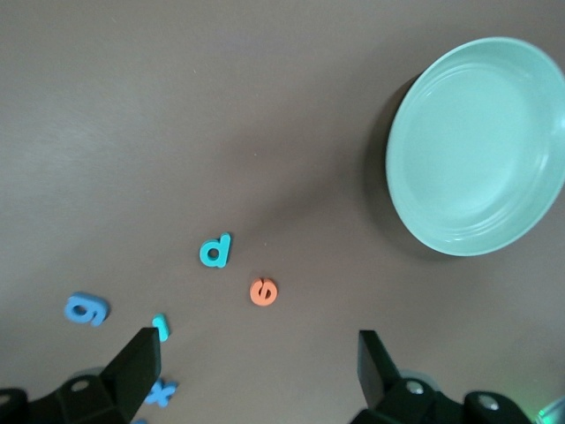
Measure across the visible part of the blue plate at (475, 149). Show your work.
Physical size ≈ 19.6 cm
Edge pixels: (475, 41), (475, 254)
Size in the image = 254 - 41 = 213 px
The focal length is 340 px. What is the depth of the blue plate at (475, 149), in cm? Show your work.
Depth = focal length · physical size / size in the image = 340 · 19.6 / 213 = 31.3 cm
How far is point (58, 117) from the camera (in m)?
0.265
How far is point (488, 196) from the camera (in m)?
0.349
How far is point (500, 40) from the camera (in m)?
0.290
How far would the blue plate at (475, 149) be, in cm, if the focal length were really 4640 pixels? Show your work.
Depth = focal length · physical size / size in the image = 4640 · 19.6 / 213 = 427.0 cm
